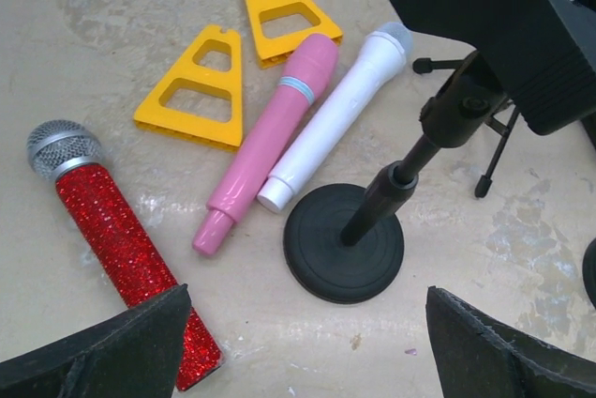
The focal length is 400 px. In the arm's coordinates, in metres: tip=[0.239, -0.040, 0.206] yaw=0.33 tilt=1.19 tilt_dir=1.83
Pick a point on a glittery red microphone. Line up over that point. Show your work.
Glittery red microphone: at (65, 157)
Where the gripper would land: (274, 337)
Error right in the image: about -0.163 m
Error up in the image: about 0.122 m
Image right, in the arm's axes = (cos(yaw), sin(yaw)) = (cos(0.33), sin(0.33)) = (0.946, 0.324)
Image up, in the arm's axes = (-sin(yaw), cos(yaw)) = (-0.324, 0.946)
Move = error right * image right + error up * image up = -0.163 * (0.946, 0.324) + 0.122 * (-0.324, 0.946) = (-0.194, 0.063) m
New position = tip + move = (0.239, -0.040) + (-0.194, 0.063) = (0.045, 0.023) m
Distance to move = sqrt((-0.194)^2 + 0.063^2) = 0.204 m
Already lined up (within 0.02 m)? 0.204 >= 0.02, so no
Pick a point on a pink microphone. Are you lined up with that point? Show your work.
Pink microphone: at (307, 72)
Where the gripper would land: (274, 337)
Error right in the image: about 0.017 m
Error up in the image: about 0.231 m
Image right, in the arm's axes = (cos(yaw), sin(yaw)) = (cos(0.33), sin(0.33)) = (0.946, 0.324)
Image up, in the arm's axes = (-sin(yaw), cos(yaw)) = (-0.324, 0.946)
Move = error right * image right + error up * image up = 0.017 * (0.946, 0.324) + 0.231 * (-0.324, 0.946) = (-0.059, 0.224) m
New position = tip + move = (0.239, -0.040) + (-0.059, 0.224) = (0.180, 0.184) m
Distance to move = sqrt((-0.059)^2 + 0.224^2) = 0.232 m
Lined up (within 0.02 m)? 0.232 >= 0.02, so no
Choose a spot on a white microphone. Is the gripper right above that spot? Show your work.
White microphone: at (385, 51)
Where the gripper would land: (274, 337)
Error right in the image: about 0.092 m
Error up in the image: about 0.266 m
Image right, in the arm's axes = (cos(yaw), sin(yaw)) = (cos(0.33), sin(0.33)) = (0.946, 0.324)
Image up, in the arm's axes = (-sin(yaw), cos(yaw)) = (-0.324, 0.946)
Move = error right * image right + error up * image up = 0.092 * (0.946, 0.324) + 0.266 * (-0.324, 0.946) = (0.001, 0.281) m
New position = tip + move = (0.239, -0.040) + (0.001, 0.281) = (0.240, 0.241) m
Distance to move = sqrt(0.001^2 + 0.281^2) = 0.281 m
Lined up (within 0.02 m)? 0.281 >= 0.02, so no
